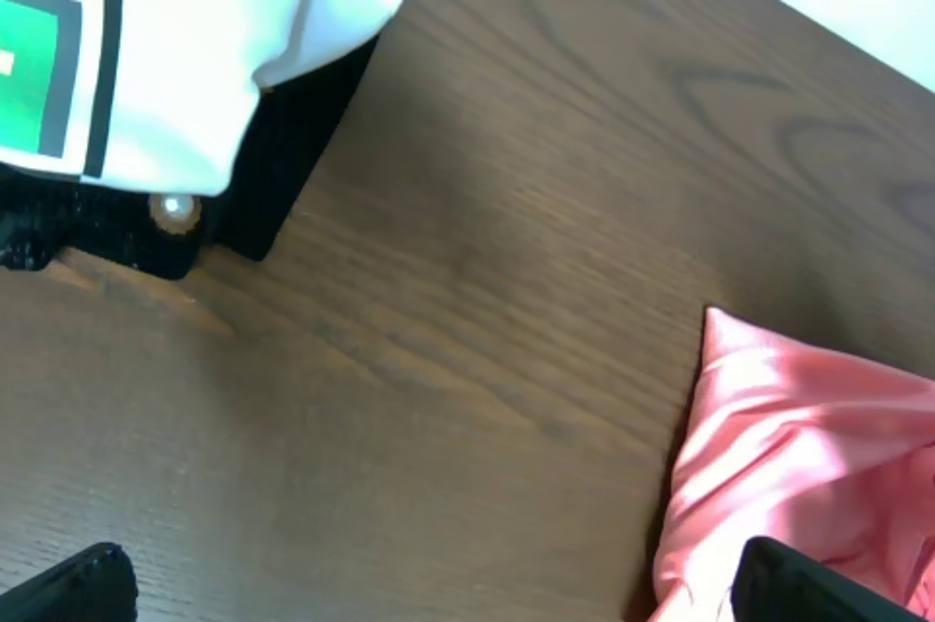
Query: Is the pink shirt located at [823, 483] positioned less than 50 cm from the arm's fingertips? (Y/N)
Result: Y
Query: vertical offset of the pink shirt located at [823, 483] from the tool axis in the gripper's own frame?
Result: down by 16.4 cm
